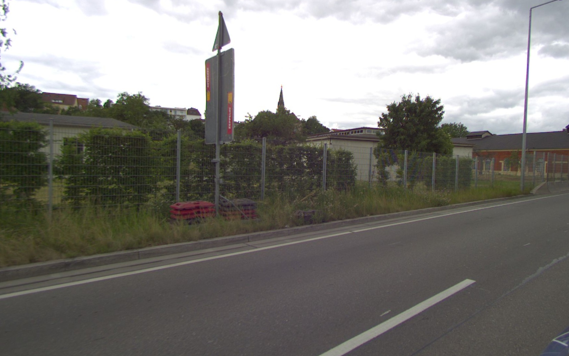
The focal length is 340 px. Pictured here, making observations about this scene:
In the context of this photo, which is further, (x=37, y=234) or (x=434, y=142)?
(x=434, y=142)

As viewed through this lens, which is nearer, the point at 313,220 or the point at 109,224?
the point at 109,224

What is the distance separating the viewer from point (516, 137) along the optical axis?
69198mm

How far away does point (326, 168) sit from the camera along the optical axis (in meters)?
11.3

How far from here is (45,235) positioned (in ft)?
17.7

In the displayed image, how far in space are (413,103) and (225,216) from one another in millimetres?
24911

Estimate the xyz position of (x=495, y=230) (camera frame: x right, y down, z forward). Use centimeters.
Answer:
(530, 126, 859)

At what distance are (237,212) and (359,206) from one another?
3.95 m

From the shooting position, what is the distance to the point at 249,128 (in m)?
26.0

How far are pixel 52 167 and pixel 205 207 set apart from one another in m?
3.44

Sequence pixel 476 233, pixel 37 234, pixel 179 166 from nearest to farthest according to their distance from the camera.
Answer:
pixel 37 234 → pixel 476 233 → pixel 179 166

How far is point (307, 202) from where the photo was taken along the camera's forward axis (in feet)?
30.3

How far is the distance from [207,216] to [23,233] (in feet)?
10.1

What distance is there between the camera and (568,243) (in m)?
7.22

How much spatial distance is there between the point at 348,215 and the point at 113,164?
6016mm

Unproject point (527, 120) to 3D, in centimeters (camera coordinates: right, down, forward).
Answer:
(1471, -335, 2056)

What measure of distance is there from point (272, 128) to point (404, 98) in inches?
477

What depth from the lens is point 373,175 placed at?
47.8 ft

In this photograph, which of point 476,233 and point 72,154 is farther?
point 476,233

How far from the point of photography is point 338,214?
926 centimetres

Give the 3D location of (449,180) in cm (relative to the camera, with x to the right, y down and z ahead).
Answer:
(949, 15, 1964)

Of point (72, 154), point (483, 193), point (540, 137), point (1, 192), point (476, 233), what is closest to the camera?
point (1, 192)

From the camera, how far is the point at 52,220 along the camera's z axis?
20.1ft
